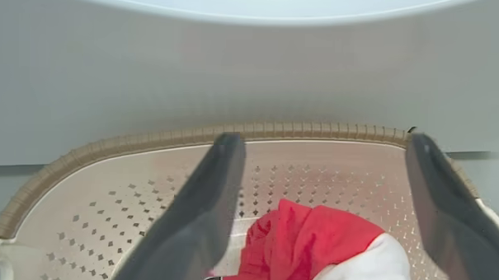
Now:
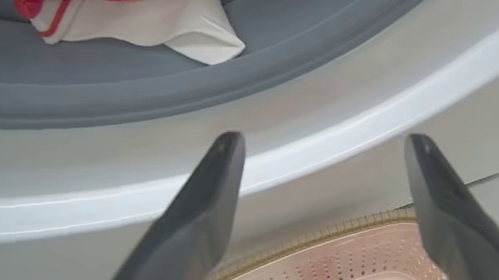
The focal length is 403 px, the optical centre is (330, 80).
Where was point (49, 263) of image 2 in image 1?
out of view
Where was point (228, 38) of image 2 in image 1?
out of view
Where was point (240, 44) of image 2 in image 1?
out of view
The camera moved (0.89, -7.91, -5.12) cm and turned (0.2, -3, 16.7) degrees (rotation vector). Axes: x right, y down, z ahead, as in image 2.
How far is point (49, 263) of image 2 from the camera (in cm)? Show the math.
Same point in image 1: out of view, so can't triangulate
Depth ≈ 22.7 cm
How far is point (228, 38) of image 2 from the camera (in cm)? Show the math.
Same point in image 1: out of view, so can't triangulate
Depth ≈ 17.7 cm
